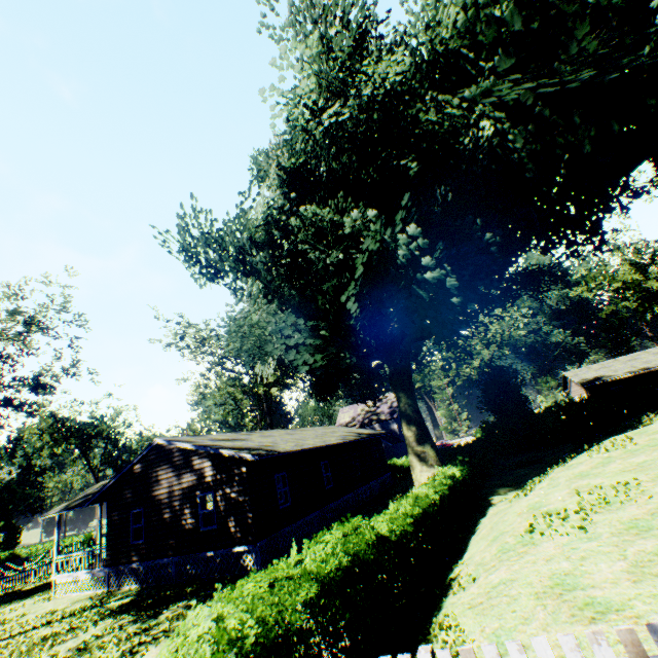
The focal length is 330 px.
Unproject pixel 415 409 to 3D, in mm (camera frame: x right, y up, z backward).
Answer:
(5545, -5152, -21000)

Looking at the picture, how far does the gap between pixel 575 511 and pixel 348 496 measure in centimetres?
1740

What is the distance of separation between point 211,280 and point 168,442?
28.5 feet

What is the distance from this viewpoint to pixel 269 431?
25062mm

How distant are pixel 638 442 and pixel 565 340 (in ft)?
250

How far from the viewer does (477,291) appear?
16.1 m

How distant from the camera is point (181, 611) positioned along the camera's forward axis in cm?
1159

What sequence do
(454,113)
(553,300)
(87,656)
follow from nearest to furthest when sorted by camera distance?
(87,656) → (454,113) → (553,300)

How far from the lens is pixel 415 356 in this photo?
31.4 meters

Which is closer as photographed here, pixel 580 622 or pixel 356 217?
pixel 580 622

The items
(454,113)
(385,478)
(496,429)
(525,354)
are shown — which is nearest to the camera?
(454,113)

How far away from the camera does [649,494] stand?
6852 mm

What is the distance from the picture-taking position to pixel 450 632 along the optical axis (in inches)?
226

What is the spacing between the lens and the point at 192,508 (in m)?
16.0

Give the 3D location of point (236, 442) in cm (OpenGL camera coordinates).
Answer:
(-499, -616, -1784)

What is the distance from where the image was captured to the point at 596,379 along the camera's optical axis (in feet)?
121

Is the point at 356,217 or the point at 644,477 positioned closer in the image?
the point at 644,477

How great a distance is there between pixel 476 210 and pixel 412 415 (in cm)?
1303

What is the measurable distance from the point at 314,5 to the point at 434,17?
646 centimetres

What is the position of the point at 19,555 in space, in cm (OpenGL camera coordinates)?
(-4676, -3419, -4962)

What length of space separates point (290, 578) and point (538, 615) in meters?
4.00

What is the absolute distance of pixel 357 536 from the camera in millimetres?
7152
